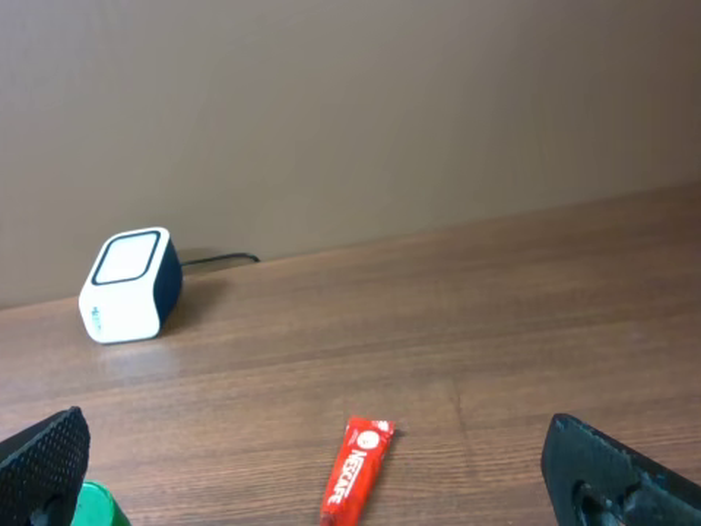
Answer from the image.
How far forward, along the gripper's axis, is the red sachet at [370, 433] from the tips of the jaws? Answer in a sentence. In the pointing direction, the distance still to close between the jaws and the red sachet at [370, 433] is 0.176 meters.
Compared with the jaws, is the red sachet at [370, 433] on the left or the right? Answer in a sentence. In the photo, the red sachet at [370, 433] is found to the right of the gripper.
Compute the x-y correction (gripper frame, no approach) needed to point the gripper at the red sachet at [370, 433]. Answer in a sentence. It's 0.037 meters right and 0.172 meters down in the gripper's frame.
